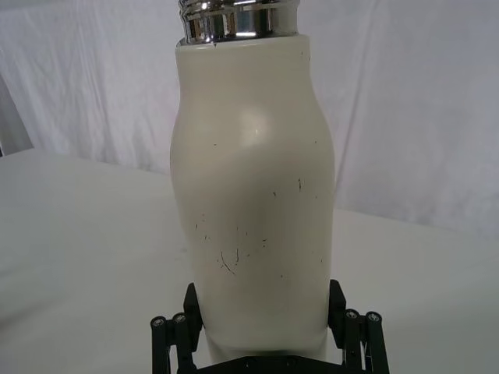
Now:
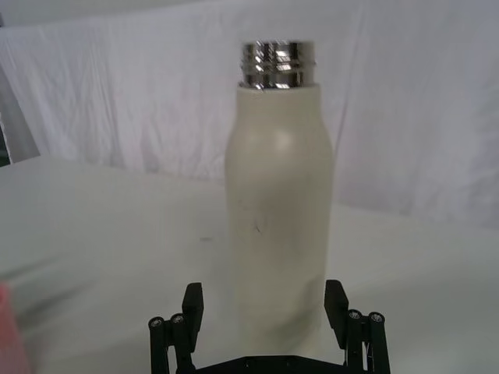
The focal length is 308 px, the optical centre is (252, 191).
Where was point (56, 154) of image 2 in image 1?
[49, 147]
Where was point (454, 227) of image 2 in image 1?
[486, 245]
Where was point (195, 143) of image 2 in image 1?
hidden
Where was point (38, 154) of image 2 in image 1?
[30, 147]
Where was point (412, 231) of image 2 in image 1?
[434, 249]
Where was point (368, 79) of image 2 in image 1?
[385, 64]
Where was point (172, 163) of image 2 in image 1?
[165, 159]
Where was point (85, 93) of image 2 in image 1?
[74, 82]
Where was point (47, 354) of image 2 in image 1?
out of view
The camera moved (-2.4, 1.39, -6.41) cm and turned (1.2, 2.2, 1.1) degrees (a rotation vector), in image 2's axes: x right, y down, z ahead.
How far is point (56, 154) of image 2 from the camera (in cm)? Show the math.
In image 1: (49, 147)
Lens distortion: small
Without the rotation = (49, 147) rotated by (-1.2, -2.2, -1.1) degrees = (31, 157)
Shift in x = 31 - 56 = -25 px
Pixels from centre = 31 - 252 = -221 px
Depth = (focal length * move right - pixels from centre * move ahead) / shift = (308 * (-2.4) - (-221) * (-6.41)) / (-25) = (-739.2 - 1416.61) / (-25) = -2155.81 / (-25) = 86.2 cm
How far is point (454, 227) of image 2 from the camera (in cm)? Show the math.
In image 1: (486, 245)
Lens distortion: small
Without the rotation = (486, 245) rotated by (-1.2, -2.2, -1.1) degrees = (470, 246)
Shift in y = 246 - 227 = 19 px
Pixels from centre = 246 - 191 = 55 px
Depth = (focal length * move down - pixels from centre * move ahead) / shift = (308 * 1.39 - 55 * (-6.41)) / 19 = (428.12 - (-352.55)) / 19 = 780.67 / 19 = 41.1 cm
